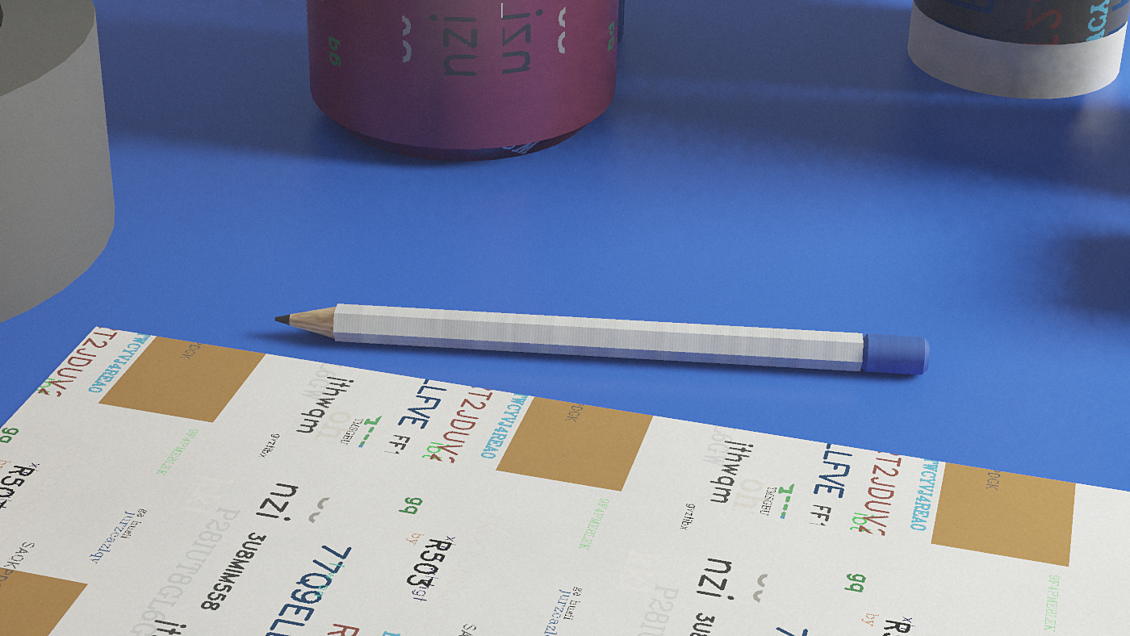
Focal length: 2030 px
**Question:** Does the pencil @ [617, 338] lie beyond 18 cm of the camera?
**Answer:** yes

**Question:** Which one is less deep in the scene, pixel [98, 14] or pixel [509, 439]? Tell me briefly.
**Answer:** Pixel [98, 14] and pixel [509, 439] differ in depth, and the closer of them is pixel [509, 439].

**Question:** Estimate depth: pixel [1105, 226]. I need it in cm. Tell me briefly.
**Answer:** The estimated depth of pixel [1105, 226] from the camera is 46.3 cm.

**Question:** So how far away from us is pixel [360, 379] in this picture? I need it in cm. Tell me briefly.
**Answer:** The distance from the camera to pixel [360, 379] is 39.8 cm.

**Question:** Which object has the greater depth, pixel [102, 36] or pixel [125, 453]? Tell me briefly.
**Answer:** Between pixel [102, 36] and pixel [125, 453], the one lying at greater depth is pixel [102, 36].

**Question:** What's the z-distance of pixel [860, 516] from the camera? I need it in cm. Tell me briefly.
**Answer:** The distance between the lens and pixel [860, 516] is 36.2 cm.

